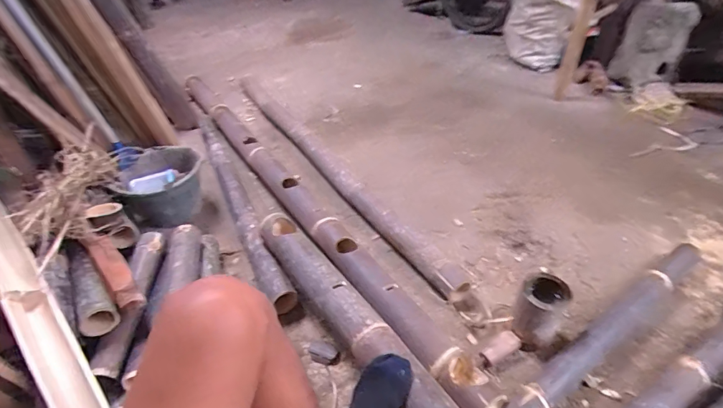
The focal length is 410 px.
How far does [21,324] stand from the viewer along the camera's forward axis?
78.6 centimetres

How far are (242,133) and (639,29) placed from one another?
1.692 m

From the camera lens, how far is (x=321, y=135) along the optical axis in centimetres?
172.2

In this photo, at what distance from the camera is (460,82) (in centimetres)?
196.8

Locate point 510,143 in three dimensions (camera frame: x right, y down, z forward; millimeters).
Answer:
(555, -226, 1531)

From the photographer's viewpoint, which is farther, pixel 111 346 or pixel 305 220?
pixel 305 220

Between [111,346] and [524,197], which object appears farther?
[524,197]

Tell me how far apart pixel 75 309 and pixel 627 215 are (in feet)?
4.599

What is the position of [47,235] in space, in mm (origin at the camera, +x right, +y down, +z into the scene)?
(-720, 72, 942)

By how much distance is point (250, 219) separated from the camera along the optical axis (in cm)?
120.6

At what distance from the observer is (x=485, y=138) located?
1.571 meters

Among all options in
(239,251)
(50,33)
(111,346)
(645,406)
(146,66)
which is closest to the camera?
(645,406)

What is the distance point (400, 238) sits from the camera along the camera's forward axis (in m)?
1.076

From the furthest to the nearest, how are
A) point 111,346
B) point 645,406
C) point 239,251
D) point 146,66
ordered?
point 146,66 → point 239,251 → point 111,346 → point 645,406

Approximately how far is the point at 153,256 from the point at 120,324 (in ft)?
0.725

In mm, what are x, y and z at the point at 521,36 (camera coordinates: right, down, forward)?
(769, -808, 1981)

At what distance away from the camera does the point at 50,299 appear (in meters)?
0.815

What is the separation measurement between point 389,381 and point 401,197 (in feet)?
2.416

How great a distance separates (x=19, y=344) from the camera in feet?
2.560

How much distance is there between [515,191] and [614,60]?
1.002 meters

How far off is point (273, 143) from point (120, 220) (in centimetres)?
70.9

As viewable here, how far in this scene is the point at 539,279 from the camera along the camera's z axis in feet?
2.710

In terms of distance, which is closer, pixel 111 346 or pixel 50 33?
pixel 111 346
